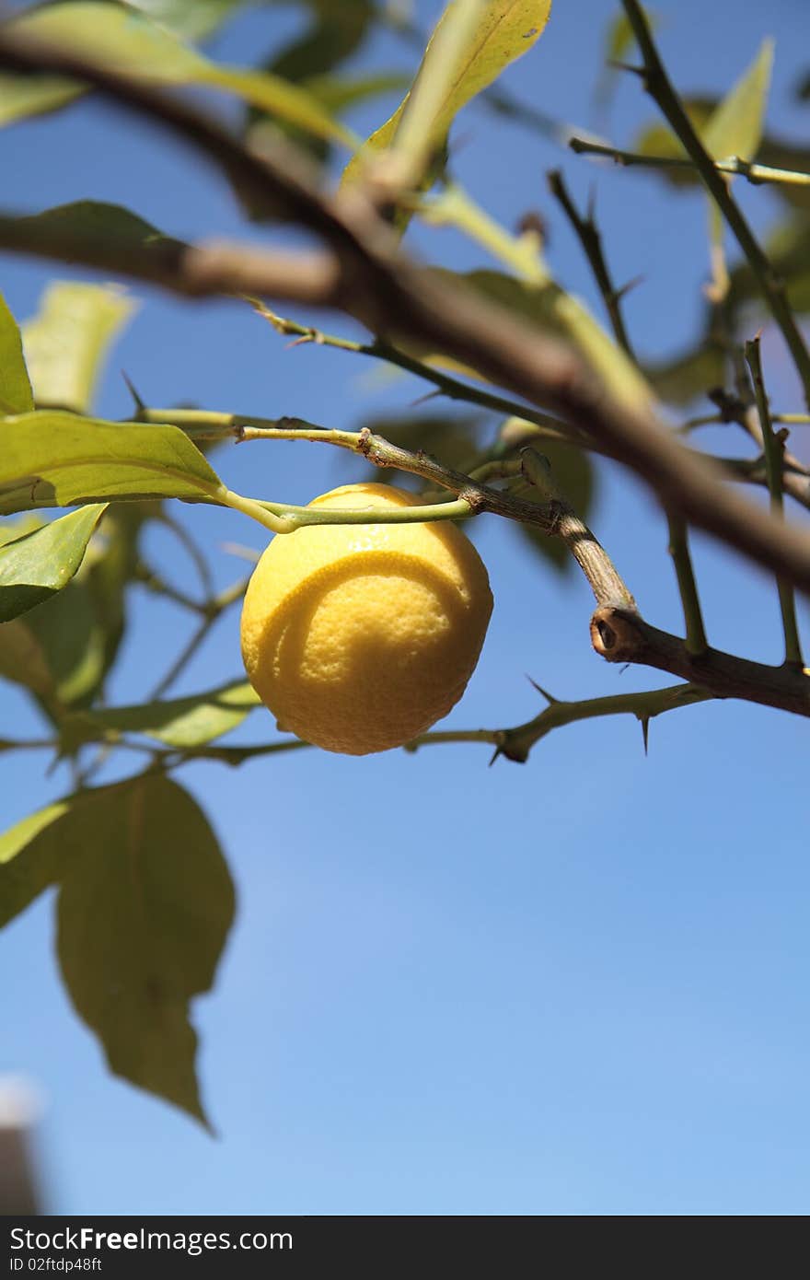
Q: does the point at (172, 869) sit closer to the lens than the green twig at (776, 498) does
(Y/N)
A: N
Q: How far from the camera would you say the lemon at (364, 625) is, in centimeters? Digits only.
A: 47.3
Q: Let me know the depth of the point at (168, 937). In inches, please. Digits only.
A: 27.3
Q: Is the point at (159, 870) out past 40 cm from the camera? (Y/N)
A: Y
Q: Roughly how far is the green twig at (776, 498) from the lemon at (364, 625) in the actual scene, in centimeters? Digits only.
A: 11.3
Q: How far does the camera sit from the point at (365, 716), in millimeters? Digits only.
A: 483
